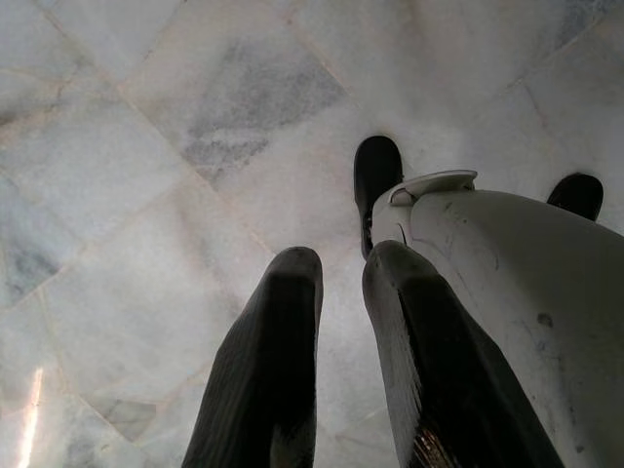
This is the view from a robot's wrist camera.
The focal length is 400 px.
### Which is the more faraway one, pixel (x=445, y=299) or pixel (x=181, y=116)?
pixel (x=181, y=116)

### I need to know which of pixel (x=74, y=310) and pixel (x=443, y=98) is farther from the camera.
pixel (x=74, y=310)

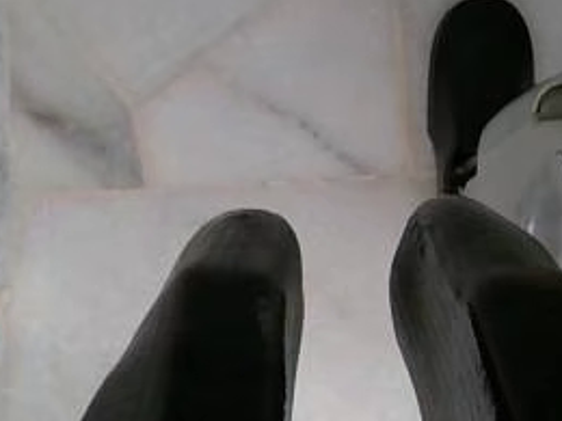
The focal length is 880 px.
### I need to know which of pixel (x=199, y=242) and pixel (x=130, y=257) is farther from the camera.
pixel (x=130, y=257)

